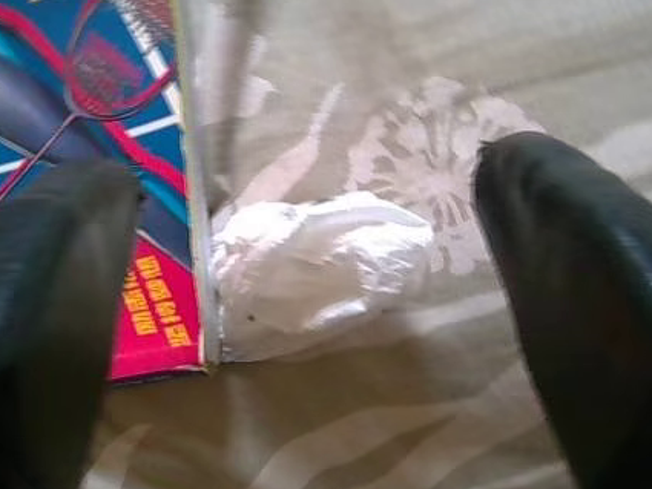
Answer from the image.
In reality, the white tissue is 4cm wide.
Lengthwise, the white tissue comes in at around 6cm.
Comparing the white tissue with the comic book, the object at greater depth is the comic book.
